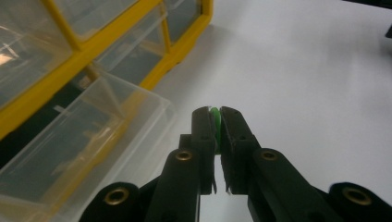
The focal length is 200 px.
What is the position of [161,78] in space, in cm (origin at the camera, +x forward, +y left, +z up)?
(31.2, 5.4, 5.1)

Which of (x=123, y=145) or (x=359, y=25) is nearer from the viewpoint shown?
(x=123, y=145)

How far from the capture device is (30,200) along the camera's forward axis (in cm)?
17.2

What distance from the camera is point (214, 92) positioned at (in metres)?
0.297

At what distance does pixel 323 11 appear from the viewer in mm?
412

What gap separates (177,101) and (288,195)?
0.811ft

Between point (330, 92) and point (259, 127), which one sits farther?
point (330, 92)

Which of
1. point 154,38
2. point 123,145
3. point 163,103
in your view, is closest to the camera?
point 163,103

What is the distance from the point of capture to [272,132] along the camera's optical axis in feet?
0.859

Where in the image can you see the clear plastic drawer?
[87,143]

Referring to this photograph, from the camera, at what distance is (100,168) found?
0.771 ft

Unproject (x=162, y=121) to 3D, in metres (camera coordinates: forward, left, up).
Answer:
(0.156, 0.026, -0.008)

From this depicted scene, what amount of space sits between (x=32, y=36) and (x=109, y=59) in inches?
2.43

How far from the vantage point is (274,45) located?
355 millimetres

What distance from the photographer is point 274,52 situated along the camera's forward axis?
1.133 feet

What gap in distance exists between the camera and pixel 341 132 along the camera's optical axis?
26.2 cm

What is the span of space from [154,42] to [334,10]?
0.389 metres

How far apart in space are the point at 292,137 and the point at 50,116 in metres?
0.266
